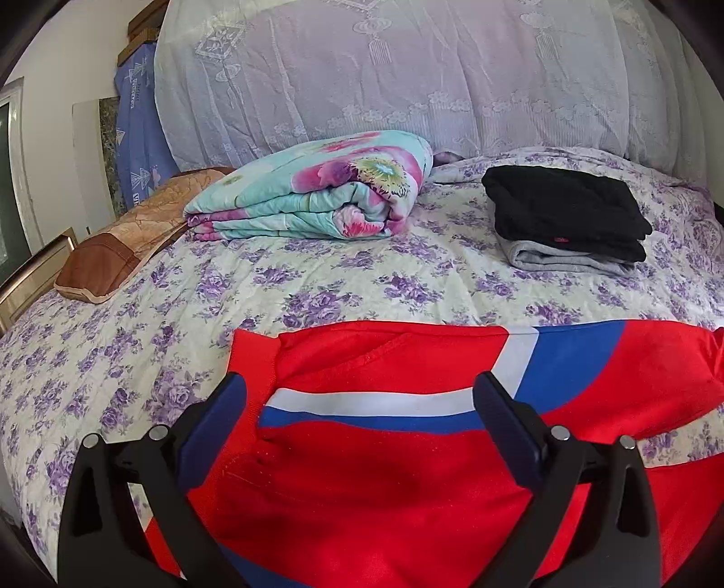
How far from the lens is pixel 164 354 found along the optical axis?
0.707 feet

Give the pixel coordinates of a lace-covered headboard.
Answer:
[407,68]

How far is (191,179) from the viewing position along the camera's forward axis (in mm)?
615

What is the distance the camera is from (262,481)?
0.118 metres

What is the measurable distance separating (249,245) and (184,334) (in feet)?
0.652

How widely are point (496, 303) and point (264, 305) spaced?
235 millimetres

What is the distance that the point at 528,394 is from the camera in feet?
0.549

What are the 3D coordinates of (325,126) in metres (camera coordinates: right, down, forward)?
(-0.095, -0.470, 0.662)

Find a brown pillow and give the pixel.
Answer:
[122,240]

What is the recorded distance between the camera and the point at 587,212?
276mm

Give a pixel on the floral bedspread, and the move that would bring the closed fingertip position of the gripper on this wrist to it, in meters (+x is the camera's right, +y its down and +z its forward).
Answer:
[136,344], offset (-0.245, 0.017, 0.100)

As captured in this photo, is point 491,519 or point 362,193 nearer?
point 491,519

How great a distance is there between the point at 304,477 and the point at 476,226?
41.8 centimetres

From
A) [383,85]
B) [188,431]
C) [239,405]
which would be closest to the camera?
[188,431]

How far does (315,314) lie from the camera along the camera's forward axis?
25.3 centimetres

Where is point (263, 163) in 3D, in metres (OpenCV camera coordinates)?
(-0.212, -0.294, 0.537)

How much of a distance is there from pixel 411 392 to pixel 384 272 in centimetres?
14.5

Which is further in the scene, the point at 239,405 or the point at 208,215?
the point at 208,215

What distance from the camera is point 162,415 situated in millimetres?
162

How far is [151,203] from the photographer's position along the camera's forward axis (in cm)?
52.0

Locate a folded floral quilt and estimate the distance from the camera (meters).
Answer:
(317, 190), 0.384 meters
